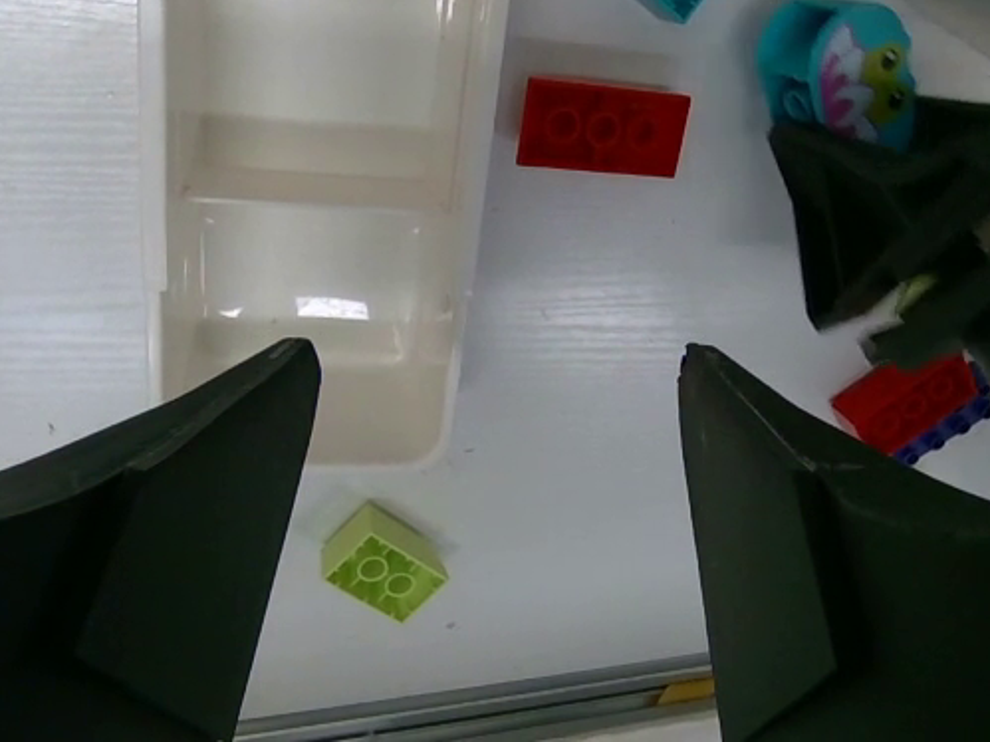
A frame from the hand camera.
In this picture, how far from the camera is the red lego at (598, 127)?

28.7 cm

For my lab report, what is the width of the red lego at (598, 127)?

3.1 cm

